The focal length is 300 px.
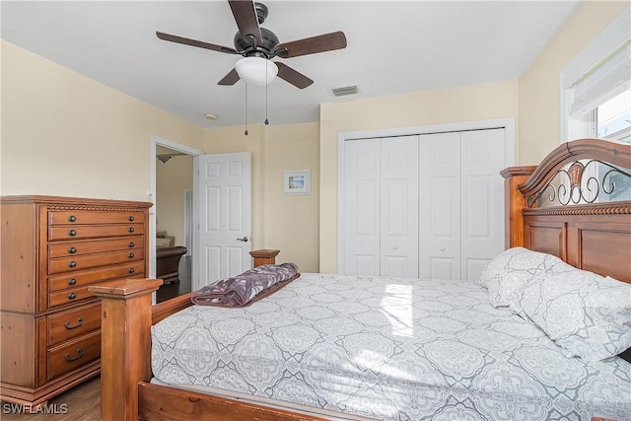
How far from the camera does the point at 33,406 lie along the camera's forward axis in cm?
184

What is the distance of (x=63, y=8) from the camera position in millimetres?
1876

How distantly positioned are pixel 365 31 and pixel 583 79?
1412 millimetres

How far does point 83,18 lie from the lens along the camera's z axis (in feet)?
6.45

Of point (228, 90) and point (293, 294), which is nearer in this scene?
point (293, 294)

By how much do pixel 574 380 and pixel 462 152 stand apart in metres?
2.53

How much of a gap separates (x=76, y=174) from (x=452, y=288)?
327cm

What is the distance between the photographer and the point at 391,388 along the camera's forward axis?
3.37 feet

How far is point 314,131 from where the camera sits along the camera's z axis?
4.20 m

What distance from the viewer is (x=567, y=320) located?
3.54ft

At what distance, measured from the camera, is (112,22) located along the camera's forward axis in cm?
200

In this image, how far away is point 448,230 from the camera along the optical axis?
3119mm

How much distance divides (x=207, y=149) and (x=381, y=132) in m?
2.61

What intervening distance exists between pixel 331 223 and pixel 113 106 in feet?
8.47

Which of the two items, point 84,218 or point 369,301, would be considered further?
point 84,218

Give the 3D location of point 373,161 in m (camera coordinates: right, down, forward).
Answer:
(0.65, -0.55, 3.38)

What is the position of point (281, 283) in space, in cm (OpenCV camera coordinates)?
(-23, 50, 204)

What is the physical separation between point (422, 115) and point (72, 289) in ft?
11.2

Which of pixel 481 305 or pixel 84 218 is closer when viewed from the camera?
pixel 481 305

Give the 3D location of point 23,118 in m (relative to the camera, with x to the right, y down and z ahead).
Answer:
(-2.25, -0.71, 2.31)

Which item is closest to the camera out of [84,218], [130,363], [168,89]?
[130,363]

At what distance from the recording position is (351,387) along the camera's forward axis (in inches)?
42.1

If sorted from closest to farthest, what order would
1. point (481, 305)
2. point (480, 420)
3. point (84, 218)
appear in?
point (480, 420), point (481, 305), point (84, 218)
